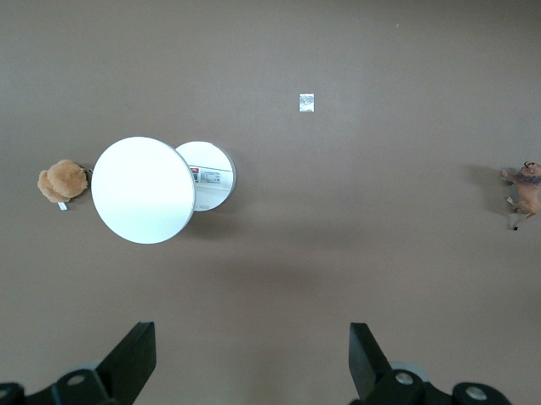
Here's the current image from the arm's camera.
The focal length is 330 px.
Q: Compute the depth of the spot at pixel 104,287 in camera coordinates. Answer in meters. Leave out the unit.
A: 0.621
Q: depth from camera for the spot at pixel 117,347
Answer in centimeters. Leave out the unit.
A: 12.5
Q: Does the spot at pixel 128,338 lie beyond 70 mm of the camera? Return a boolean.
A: True
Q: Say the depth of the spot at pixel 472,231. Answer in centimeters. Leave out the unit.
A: 59.2
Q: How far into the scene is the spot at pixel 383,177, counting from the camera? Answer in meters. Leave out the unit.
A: 0.580
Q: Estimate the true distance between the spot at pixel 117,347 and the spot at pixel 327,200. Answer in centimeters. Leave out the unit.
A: 49.3
